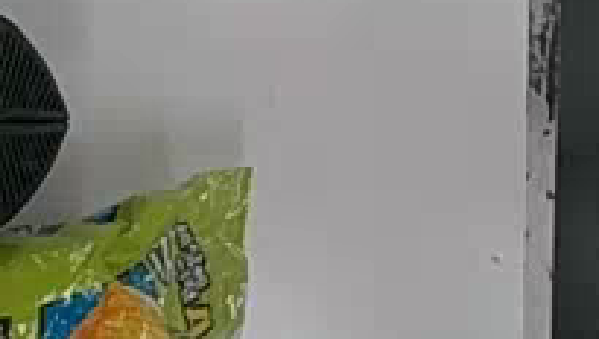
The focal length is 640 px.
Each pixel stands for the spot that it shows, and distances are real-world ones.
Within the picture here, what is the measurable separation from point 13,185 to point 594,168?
2113 millimetres

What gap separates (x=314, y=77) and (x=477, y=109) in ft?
0.43

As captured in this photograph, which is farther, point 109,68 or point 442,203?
point 442,203

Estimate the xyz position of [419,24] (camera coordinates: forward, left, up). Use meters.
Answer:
(0.359, -0.067, 0.082)

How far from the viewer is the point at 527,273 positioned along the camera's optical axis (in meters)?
1.84

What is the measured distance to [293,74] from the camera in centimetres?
30.6

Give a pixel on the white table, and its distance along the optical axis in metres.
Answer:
[357, 62], 0.332 metres

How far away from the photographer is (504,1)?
40.7 centimetres

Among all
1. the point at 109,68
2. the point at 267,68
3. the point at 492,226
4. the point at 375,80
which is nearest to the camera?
the point at 109,68

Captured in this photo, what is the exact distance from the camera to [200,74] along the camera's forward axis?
0.898 ft

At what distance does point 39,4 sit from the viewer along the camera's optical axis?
0.748 feet

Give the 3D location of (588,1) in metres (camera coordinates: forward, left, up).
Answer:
(1.983, -0.889, 0.522)

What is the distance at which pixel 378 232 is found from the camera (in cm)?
34.9

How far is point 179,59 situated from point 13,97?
0.287ft

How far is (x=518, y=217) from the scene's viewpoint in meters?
0.43

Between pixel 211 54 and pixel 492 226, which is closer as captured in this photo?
pixel 211 54

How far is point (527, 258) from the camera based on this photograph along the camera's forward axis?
6.019 feet

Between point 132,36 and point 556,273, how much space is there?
6.284 feet
